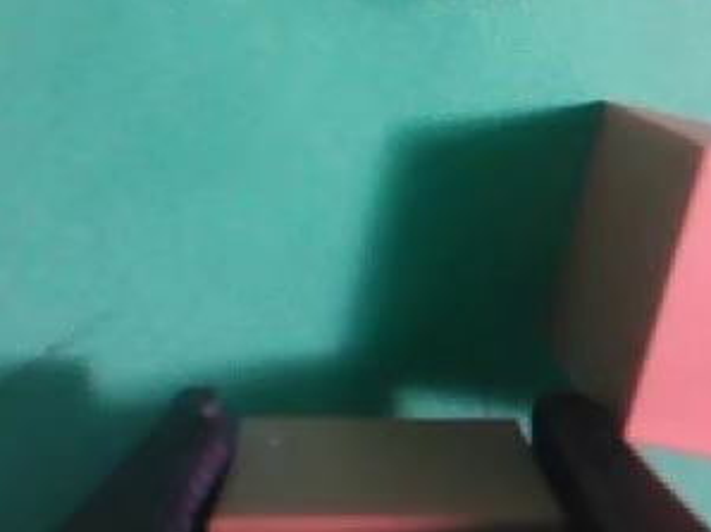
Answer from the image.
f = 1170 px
Prompt: The surface at (230, 487) or the surface at (423, 220), which one's closer?
Response: surface at (230, 487)

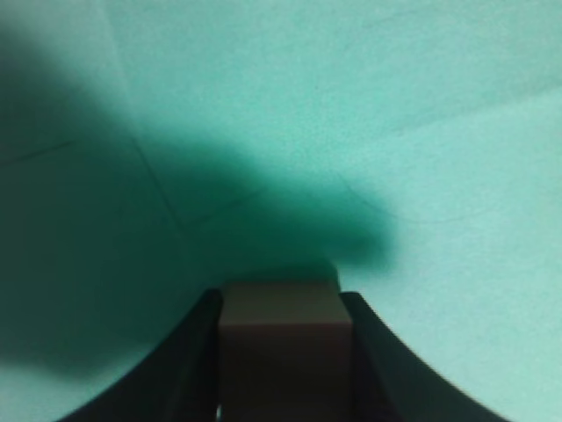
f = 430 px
Prompt: The surface at (225, 140) or the surface at (283, 326), which one's closer?
Response: surface at (283, 326)

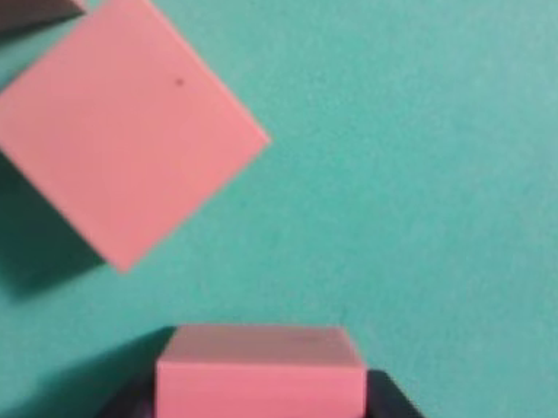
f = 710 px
Prompt: The surface at (172, 91) or the surface at (76, 265), which one's closer?
Response: surface at (172, 91)

